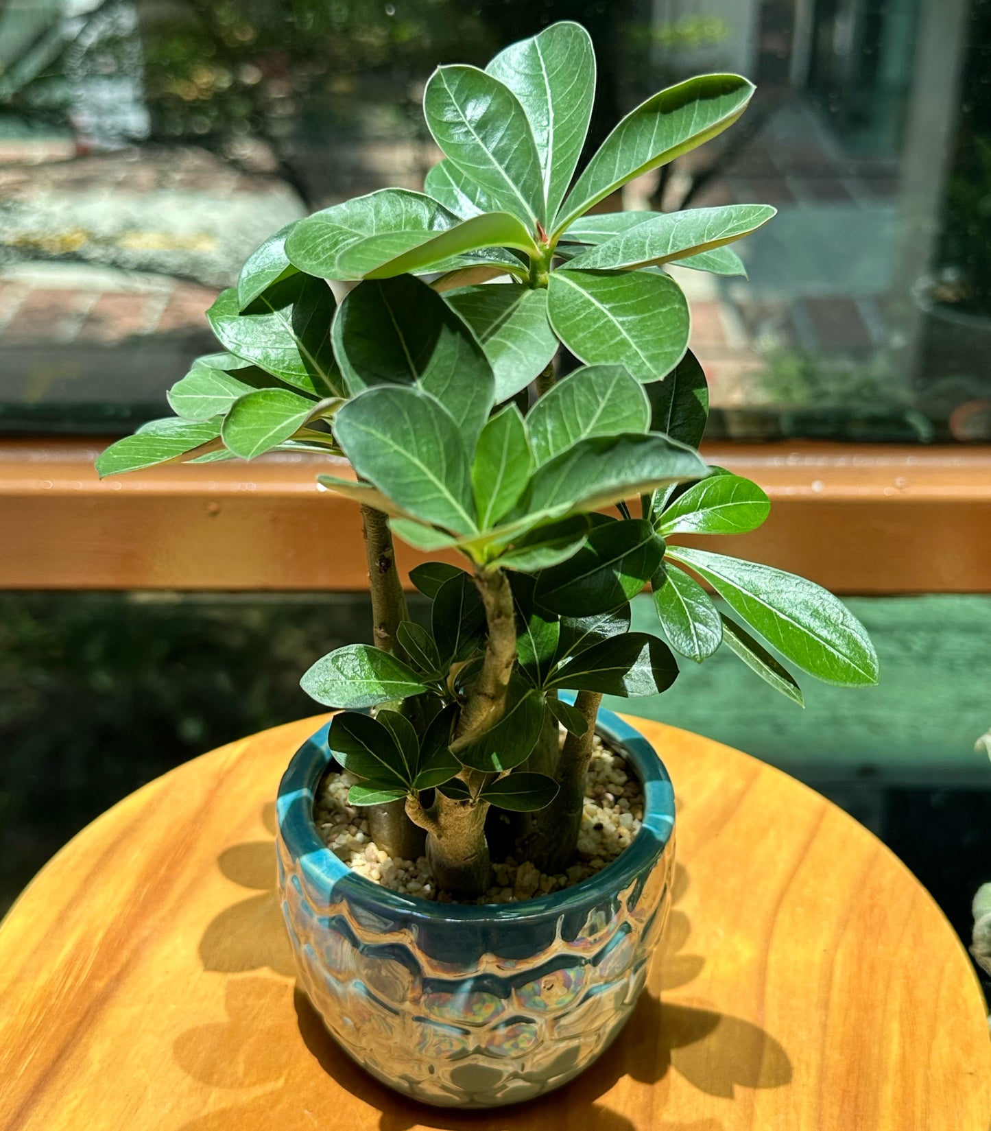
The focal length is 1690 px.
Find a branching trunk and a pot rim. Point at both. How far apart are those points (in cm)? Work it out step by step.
Branching trunk: at (385, 637), depth ~ 52.7 cm
Pot rim: at (473, 913), depth ~ 48.3 cm
Gap across the image ~ 8.2 cm
Depth gap = 52.7 - 48.3 = 4.4 cm
Distance = sqrt(gap across the image**2 + depth gap**2) = sqrt(8.2**2 + 4.4**2) = 9.3 cm
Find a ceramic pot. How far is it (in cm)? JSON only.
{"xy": [474, 958], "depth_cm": 48.4}
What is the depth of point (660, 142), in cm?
46.2
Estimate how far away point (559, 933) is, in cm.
48.7
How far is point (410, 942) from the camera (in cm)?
48.6
